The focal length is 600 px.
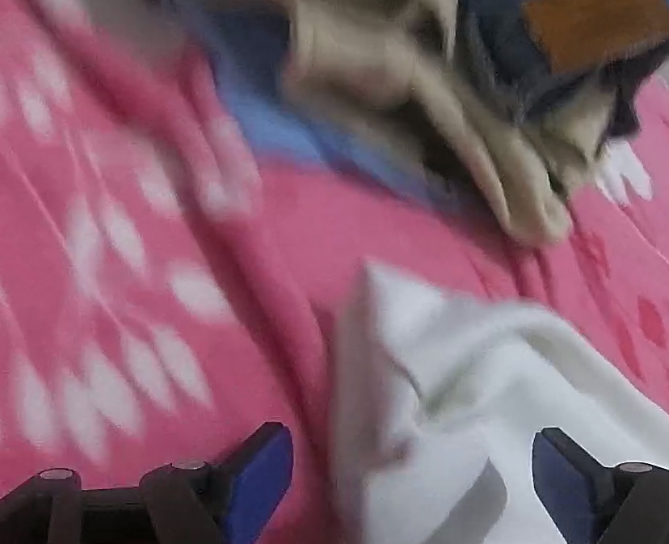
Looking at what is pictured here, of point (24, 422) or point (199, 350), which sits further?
point (199, 350)

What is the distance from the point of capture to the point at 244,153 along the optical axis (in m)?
0.201

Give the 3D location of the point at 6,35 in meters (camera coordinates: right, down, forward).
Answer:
(-0.110, -0.078, 0.170)

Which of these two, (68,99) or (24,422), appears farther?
(68,99)

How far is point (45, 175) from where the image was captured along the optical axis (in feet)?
0.523

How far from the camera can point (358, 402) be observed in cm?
15.4

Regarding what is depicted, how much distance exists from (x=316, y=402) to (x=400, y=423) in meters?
0.043

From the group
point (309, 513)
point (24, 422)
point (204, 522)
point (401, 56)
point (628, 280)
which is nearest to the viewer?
point (204, 522)

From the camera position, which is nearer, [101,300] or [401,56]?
[101,300]

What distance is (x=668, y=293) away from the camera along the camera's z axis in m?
0.443

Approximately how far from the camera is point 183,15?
210 mm

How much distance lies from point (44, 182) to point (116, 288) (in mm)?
38

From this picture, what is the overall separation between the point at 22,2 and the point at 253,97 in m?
0.094

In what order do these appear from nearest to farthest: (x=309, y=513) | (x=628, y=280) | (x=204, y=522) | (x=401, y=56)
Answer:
(x=204, y=522), (x=309, y=513), (x=401, y=56), (x=628, y=280)

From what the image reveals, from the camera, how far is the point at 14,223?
0.147m

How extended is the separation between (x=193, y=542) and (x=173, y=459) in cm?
7.3

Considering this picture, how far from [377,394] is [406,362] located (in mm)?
11

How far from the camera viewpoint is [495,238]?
0.289 m

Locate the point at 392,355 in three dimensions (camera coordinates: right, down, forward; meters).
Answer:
(0.014, 0.021, 0.152)

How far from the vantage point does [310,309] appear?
18.9 centimetres

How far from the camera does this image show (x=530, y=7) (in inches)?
8.64

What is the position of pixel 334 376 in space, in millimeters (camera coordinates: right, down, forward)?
(0, 30, 177)

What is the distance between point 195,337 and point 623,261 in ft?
1.144
